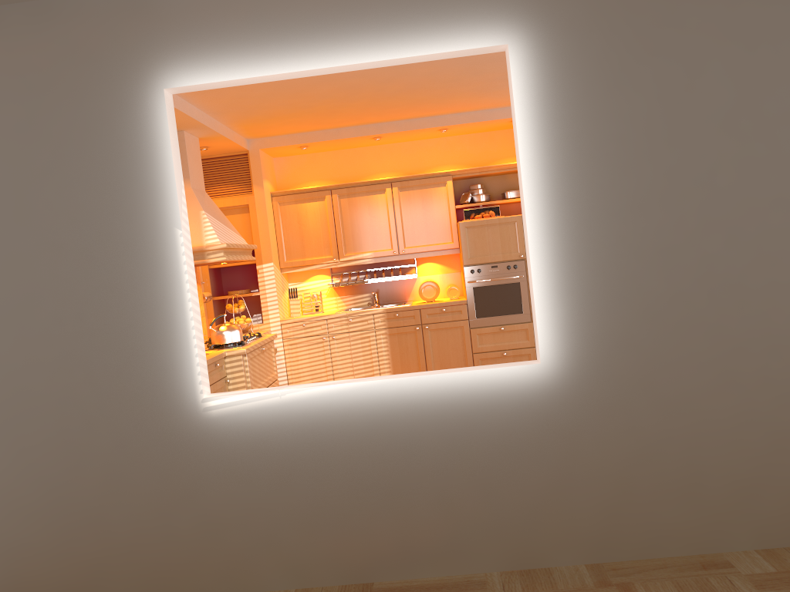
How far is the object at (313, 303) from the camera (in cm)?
698.3
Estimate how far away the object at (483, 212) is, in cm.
663.2
